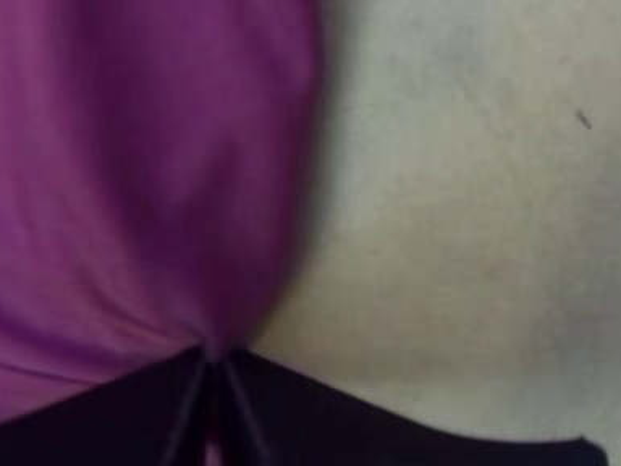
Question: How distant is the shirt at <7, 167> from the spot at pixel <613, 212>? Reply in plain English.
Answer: My estimate is 12.2 cm.

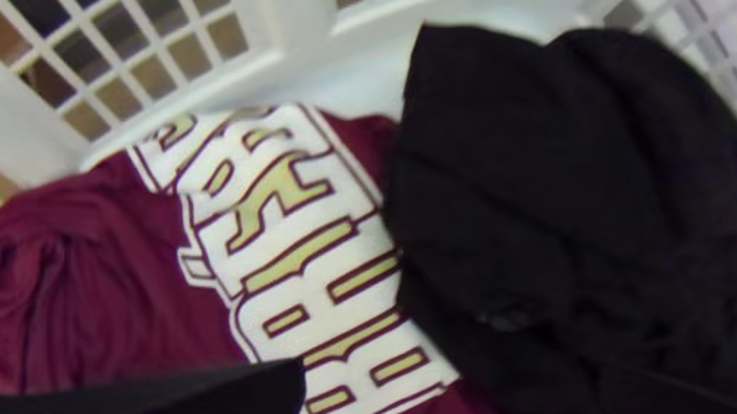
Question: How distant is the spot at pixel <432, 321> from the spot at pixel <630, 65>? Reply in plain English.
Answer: My estimate is 13.9 cm.

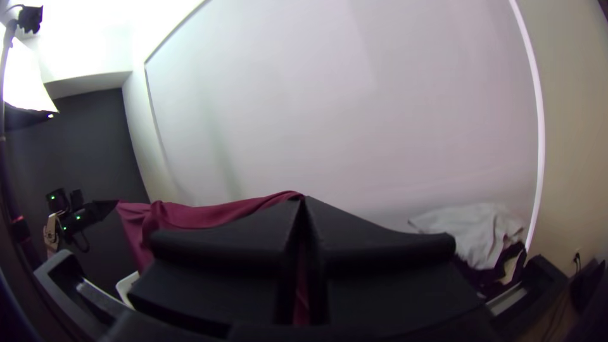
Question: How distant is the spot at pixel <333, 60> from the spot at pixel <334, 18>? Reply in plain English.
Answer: My estimate is 15.1 cm.

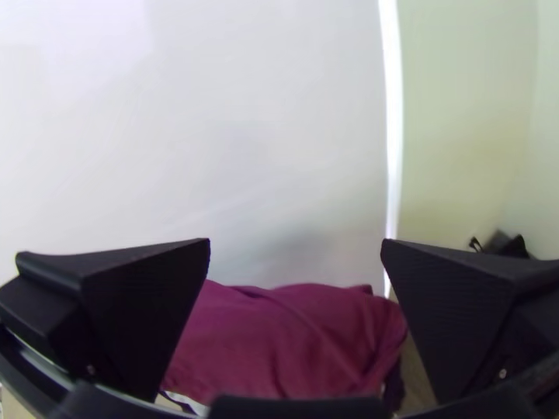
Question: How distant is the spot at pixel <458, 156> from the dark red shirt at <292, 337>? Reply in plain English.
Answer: My estimate is 64.1 cm.

